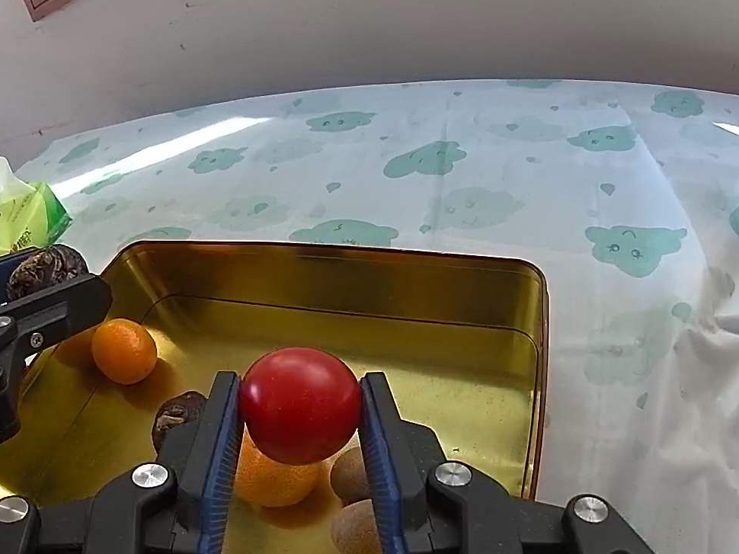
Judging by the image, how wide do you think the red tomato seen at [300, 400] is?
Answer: 29 mm
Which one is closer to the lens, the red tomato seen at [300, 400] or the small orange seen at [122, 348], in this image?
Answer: the red tomato
